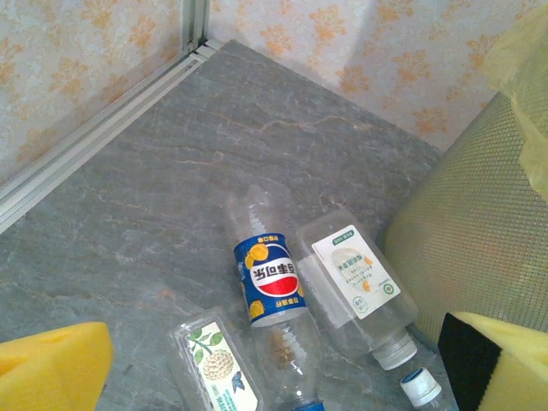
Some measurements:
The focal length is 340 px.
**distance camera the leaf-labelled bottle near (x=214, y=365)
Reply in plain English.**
Somewhere near 265 mm.

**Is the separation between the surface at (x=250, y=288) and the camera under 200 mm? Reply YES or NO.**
NO

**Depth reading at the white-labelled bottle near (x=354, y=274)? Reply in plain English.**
The white-labelled bottle near (x=354, y=274) sits about 346 mm away.

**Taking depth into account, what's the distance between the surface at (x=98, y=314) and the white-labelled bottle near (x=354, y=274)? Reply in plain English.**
approx 253 mm

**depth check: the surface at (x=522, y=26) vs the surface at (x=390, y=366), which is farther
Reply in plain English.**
The surface at (x=390, y=366) is the more distant one.

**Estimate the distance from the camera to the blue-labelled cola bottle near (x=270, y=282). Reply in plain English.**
About 311 mm.

